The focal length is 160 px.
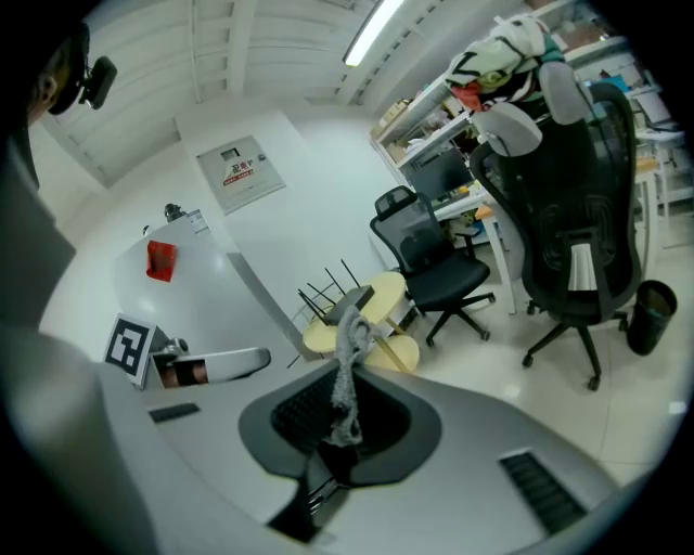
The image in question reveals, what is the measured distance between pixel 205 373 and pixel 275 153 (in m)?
1.517

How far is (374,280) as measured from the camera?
979 millimetres

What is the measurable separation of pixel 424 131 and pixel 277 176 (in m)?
2.190

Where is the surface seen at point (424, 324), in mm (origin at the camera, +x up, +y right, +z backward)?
(-457, 716, -1381)

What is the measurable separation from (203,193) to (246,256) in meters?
0.559

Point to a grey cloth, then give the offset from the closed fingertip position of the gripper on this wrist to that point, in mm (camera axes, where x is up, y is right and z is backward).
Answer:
[347, 369], offset (-9, 8, 8)

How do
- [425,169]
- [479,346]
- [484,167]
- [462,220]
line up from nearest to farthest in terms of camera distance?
1. [484,167]
2. [479,346]
3. [425,169]
4. [462,220]

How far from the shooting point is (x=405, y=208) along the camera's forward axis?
1227 millimetres

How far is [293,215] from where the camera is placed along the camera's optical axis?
3.660 feet

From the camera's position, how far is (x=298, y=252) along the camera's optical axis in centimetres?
110.9

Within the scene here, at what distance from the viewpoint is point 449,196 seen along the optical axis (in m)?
1.502

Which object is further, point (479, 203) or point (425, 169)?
point (425, 169)

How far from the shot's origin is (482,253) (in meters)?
1.675

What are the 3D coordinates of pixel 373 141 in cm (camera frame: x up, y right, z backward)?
(184.2, 37.8, -187.8)

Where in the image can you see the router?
[347,301]

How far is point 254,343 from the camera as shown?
62.4 cm

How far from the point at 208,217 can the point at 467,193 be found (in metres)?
2.155

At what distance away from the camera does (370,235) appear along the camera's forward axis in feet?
4.639

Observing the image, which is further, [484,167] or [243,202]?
[243,202]
